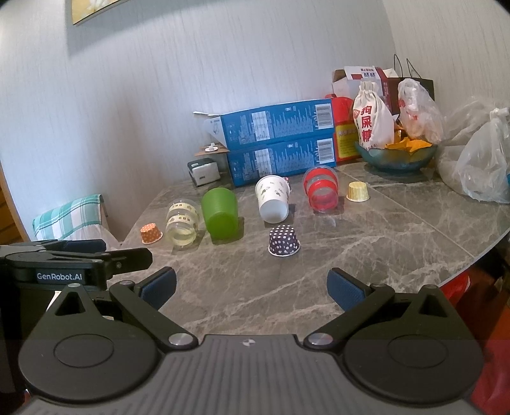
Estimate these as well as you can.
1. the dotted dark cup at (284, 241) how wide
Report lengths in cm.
4.3 cm
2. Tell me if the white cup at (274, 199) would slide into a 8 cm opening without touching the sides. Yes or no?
yes
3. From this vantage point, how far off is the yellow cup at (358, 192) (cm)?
42.3 cm
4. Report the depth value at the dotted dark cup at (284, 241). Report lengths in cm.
32.7 cm
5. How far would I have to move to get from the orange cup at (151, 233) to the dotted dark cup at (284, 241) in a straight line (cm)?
27.5 cm
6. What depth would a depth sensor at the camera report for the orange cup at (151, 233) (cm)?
44.7 cm
